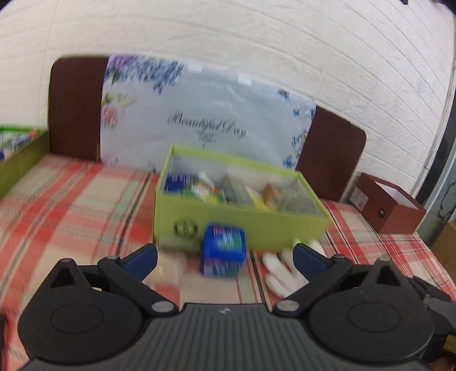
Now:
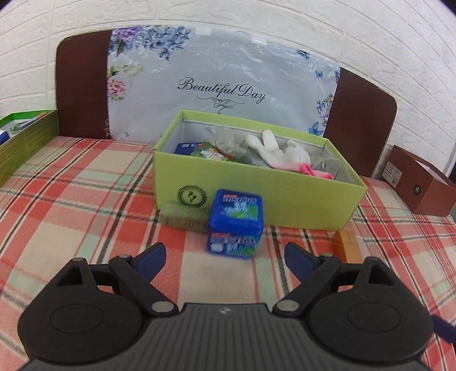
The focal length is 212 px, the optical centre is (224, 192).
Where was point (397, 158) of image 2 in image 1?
[364, 185]
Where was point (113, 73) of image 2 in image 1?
[106, 101]
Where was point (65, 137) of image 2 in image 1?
[56, 156]
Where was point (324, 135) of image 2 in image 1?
[297, 167]
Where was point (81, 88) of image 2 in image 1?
[75, 112]
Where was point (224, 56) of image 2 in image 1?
[211, 94]
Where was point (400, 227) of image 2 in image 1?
[364, 248]
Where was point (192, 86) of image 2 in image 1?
[181, 120]
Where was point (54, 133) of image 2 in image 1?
[44, 151]
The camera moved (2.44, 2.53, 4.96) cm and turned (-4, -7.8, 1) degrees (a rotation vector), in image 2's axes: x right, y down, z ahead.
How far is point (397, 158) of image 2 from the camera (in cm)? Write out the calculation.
Match in image 1: (364, 185)
Lens distortion: too large to triangulate
Depth ≈ 43.5 cm
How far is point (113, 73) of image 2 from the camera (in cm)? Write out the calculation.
Match in image 1: (106, 101)
Lens distortion: too large to triangulate
Depth ≈ 33.2 cm
